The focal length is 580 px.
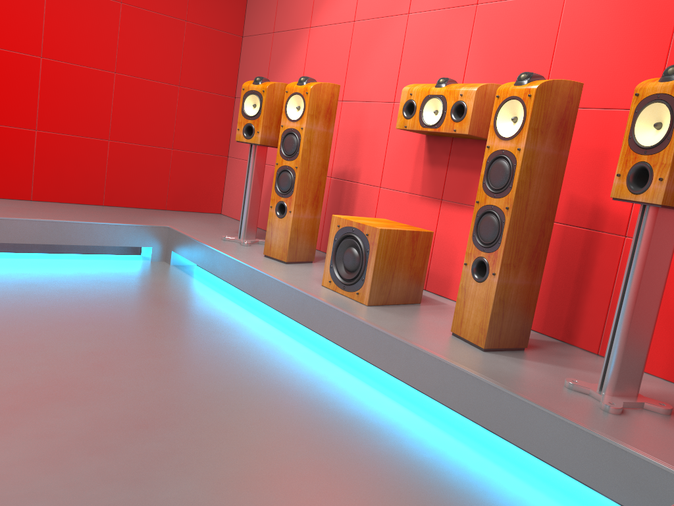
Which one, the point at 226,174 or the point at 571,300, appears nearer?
the point at 571,300

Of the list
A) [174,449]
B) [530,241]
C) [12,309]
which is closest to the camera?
[174,449]

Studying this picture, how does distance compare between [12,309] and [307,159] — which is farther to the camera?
[307,159]

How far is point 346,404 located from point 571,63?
1.74 metres

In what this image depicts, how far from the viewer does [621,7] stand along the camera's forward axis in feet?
7.80

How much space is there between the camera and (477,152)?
2935mm

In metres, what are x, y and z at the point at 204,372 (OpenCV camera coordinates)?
(-0.51, 0.46, 2.25)

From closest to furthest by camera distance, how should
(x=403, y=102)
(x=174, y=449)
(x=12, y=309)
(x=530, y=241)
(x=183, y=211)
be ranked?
1. (x=174, y=449)
2. (x=530, y=241)
3. (x=12, y=309)
4. (x=403, y=102)
5. (x=183, y=211)

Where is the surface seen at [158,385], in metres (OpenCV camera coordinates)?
(-0.64, 0.47, 2.08)

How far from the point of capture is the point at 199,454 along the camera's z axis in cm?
166

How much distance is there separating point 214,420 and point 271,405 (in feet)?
0.78

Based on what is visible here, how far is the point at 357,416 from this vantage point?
6.80 ft

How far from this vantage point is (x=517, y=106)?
2150 mm

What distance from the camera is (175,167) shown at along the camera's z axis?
4779mm

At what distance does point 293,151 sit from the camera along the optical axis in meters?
3.26

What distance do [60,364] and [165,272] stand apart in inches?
65.0

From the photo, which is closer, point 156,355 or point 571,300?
point 156,355

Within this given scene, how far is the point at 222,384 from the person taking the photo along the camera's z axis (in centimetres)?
217

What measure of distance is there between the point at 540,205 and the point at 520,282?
11.9 inches

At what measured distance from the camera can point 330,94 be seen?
3.29 meters

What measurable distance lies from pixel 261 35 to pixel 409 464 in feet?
12.5

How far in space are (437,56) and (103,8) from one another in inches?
100

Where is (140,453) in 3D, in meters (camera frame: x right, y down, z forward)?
(-0.55, 0.56, 1.62)
